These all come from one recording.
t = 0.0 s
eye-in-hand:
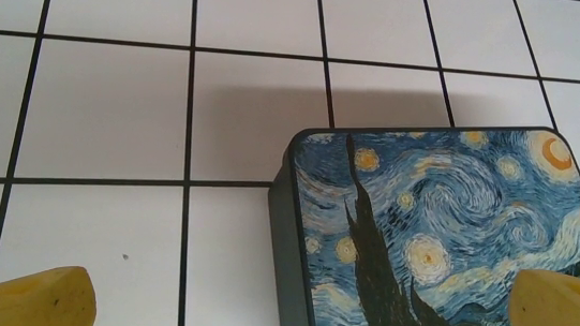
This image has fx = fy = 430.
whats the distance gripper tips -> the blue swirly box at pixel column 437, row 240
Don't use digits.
Thirteen centimetres.

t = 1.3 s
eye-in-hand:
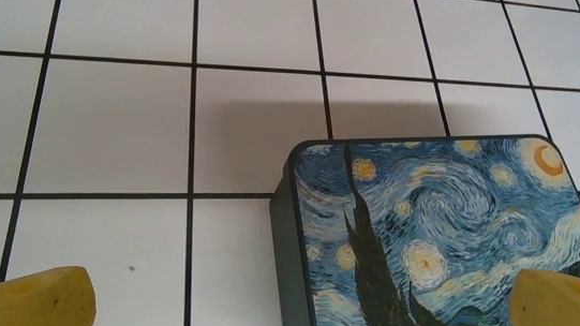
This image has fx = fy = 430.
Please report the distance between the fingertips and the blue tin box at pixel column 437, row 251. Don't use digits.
Fourteen centimetres.

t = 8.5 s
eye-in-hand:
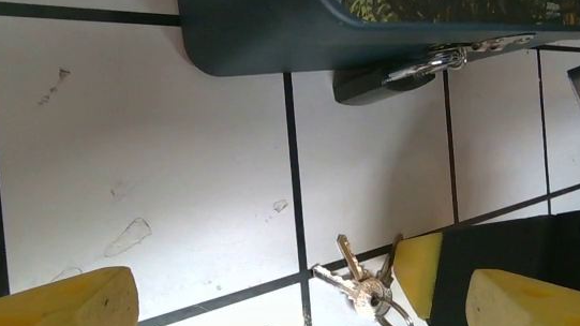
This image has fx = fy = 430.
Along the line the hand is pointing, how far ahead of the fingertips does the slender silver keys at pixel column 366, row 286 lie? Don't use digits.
Seven centimetres.

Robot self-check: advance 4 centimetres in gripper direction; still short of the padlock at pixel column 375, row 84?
Yes.

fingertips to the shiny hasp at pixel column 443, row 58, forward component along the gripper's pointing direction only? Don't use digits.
Eight centimetres.

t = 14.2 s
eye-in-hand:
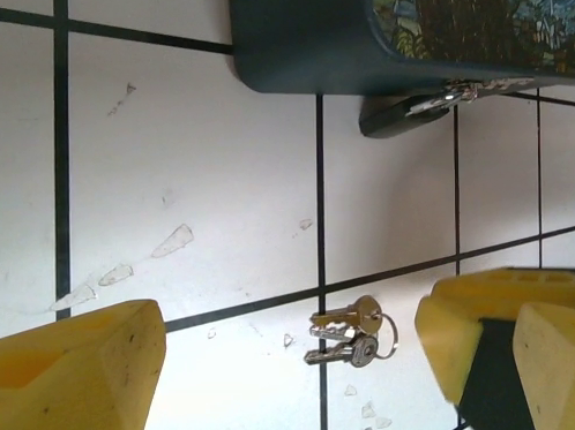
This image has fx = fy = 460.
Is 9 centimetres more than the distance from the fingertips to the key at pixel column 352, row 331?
No.

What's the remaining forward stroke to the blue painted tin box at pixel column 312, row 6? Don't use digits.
Seven centimetres.

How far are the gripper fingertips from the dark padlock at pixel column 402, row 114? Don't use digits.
Twelve centimetres.

